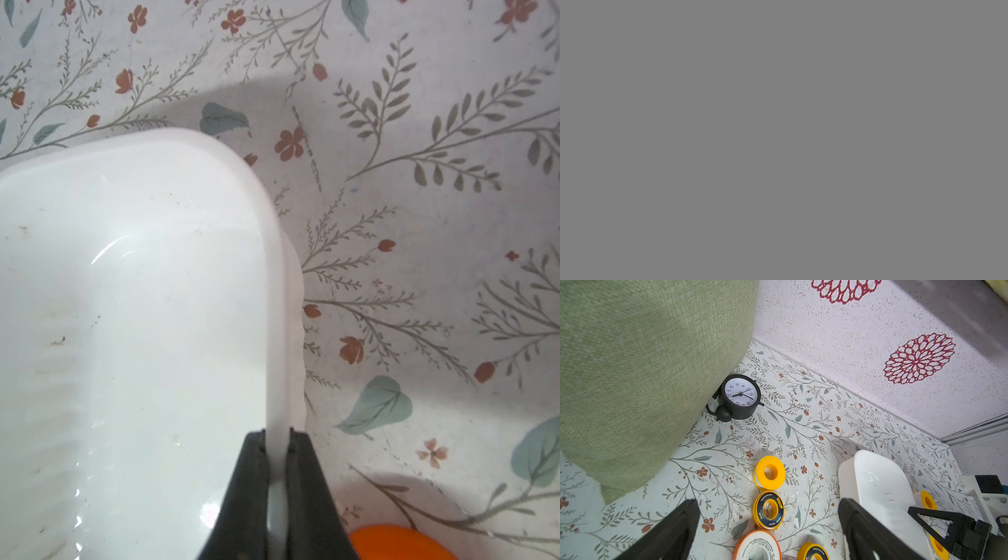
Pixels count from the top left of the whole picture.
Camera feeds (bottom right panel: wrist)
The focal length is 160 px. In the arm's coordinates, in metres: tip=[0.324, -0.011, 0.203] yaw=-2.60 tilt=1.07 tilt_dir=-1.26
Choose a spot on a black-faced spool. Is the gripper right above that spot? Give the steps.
Black-faced spool: pixel (768, 512)
Where the gripper would land: (725, 516)
Error right in the image ≈ 0.071 m
Error up in the image ≈ 0.006 m
Image right, in the arm's axes = (cos(yaw), sin(yaw)) = (cos(-2.60), sin(-2.60)) = (-0.857, -0.516)
Image up, in the arm's axes = (-sin(yaw), cos(yaw)) = (0.516, -0.857)
Move = error right × image right + error up × image up = 0.071 × (-0.857, -0.516) + 0.006 × (0.516, -0.857) = (-0.058, -0.042) m
Target = tip + move = (0.324, -0.011) + (-0.058, -0.042) = (0.266, -0.053) m
Distance to move = √((-0.058)² + (-0.042)²) = 0.072 m
Lined up (within 0.02 m)? 0.072 ≥ 0.02, so no
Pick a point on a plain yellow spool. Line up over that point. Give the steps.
Plain yellow spool: pixel (769, 471)
Where the gripper would land: (725, 516)
Error right in the image ≈ 0.073 m
Error up in the image ≈ 0.074 m
Image right, in the arm's axes = (cos(yaw), sin(yaw)) = (cos(-2.60), sin(-2.60)) = (-0.857, -0.516)
Image up, in the arm's axes = (-sin(yaw), cos(yaw)) = (0.516, -0.857)
Move = error right × image right + error up × image up = 0.073 × (-0.857, -0.516) + 0.074 × (0.516, -0.857) = (-0.024, -0.101) m
Target = tip + move = (0.324, -0.011) + (-0.024, -0.101) = (0.300, -0.112) m
Distance to move = √((-0.024)² + (-0.101)²) = 0.104 m
Lined up before moving (within 0.02 m)? 0.104 ≥ 0.02, so no
